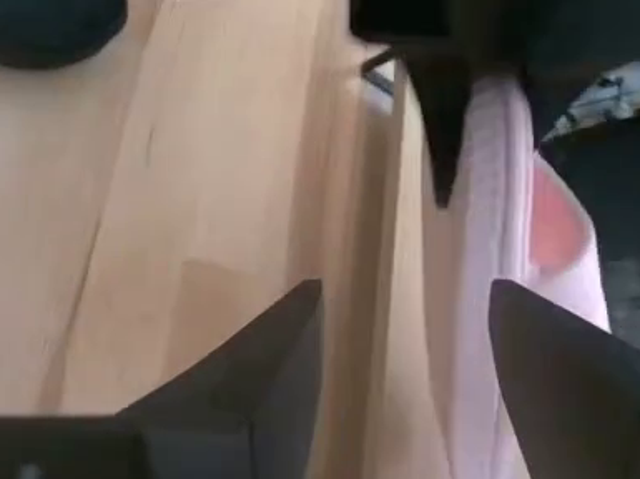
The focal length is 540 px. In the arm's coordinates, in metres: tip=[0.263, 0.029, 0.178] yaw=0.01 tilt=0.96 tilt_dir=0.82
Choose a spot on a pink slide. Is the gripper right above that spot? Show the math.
Pink slide: pixel (509, 232)
Going straight down, the gripper lands at: (84, 327)
Offset right in the image ~ 0.040 m
Offset up in the image ~ 0.020 m
Image right, in the arm's axes = (cos(yaw), sin(yaw)) = (cos(0.01), sin(0.01)) = (1.000, 0.010)
Image up, in the arm's axes = (-sin(yaw), cos(yaw)) = (-0.010, 1.000)
Move = offset right * image right + offset up * image up = 0.040 * (1.000, 0.010) + 0.020 * (-0.010, 1.000) = (0.040, 0.020) m
Target = tip + move = (0.263, 0.029) + (0.040, 0.020) = (0.303, 0.049) m
Length of the move = sqrt(0.040**2 + 0.020**2) = 0.045 m
Lined up (within 0.02 m)? 0.045 >= 0.02, so no
